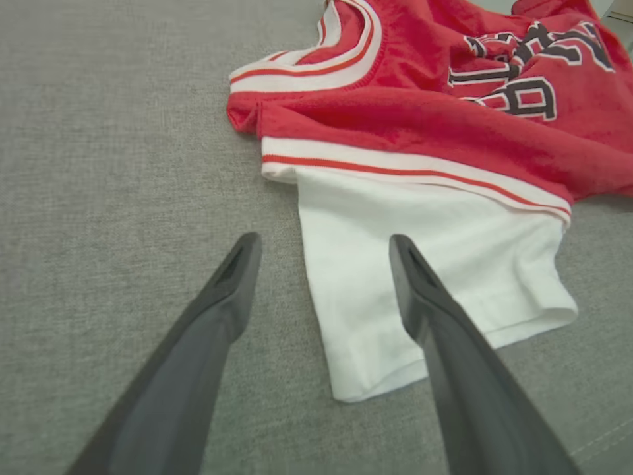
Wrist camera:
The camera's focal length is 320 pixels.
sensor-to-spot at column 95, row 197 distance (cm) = 13
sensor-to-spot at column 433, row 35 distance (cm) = 19
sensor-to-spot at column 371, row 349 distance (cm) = 12
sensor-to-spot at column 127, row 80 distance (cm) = 17
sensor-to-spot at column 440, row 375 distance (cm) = 7
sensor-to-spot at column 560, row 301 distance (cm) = 14
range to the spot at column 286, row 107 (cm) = 15
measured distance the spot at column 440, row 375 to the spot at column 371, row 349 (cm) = 5
